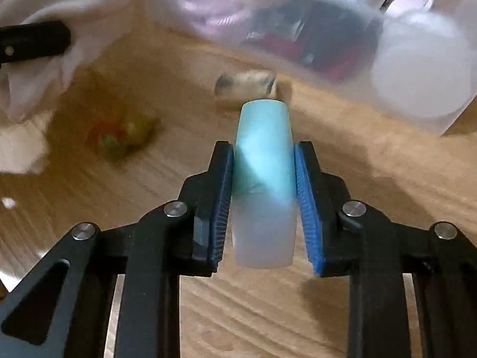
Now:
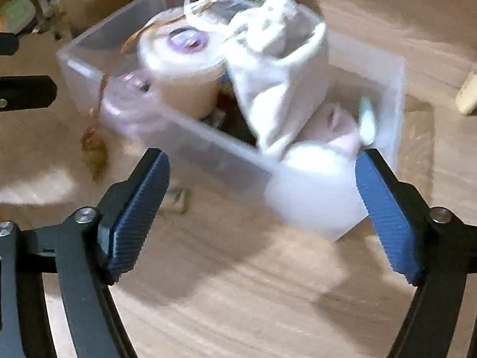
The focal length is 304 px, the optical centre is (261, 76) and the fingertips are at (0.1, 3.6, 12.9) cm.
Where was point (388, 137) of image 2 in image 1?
out of view
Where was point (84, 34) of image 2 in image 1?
out of view
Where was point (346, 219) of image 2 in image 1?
[454, 104]
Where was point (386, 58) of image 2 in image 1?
out of view
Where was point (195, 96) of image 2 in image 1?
out of view
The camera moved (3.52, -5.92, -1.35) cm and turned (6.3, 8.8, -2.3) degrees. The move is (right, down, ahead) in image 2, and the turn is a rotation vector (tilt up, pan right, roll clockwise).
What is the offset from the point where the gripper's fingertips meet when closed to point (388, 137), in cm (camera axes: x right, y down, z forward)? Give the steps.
Same point in image 1: out of view, so can't triangulate
Depth ≈ 20.0 cm
Right of the camera ≈ 9.0 cm
Down from the camera ≈ 4.3 cm
From the fingertips = (right, down, depth) − fingertips = (9.0, 4.3, 20.0) − (0.1, 3.6, 12.9) = (8.9, 0.7, 7.1) cm
Between the fingers? no
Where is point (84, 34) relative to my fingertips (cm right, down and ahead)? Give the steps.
Same point in image 1: out of view, so can't triangulate
Depth ≈ 22.2 cm
Right of the camera ≈ -14.9 cm
Down from the camera ≈ -3.6 cm
From the fingertips = (right, down, depth) − fingertips = (-14.9, -3.6, 22.2) − (0.1, 3.6, 12.9) = (-15.0, -7.2, 9.3) cm
Between the fingers? no
